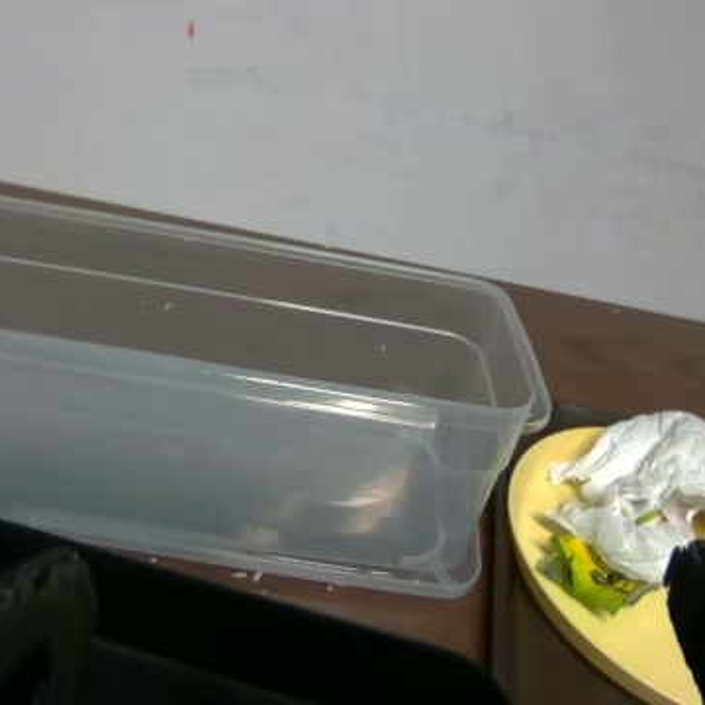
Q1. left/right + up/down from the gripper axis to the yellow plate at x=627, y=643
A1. The alignment correction needed for the yellow plate at x=627, y=643 in gripper coordinates is 11.3 cm to the right and 16.9 cm down.

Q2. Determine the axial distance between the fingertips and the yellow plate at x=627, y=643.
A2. 12.7 cm forward.

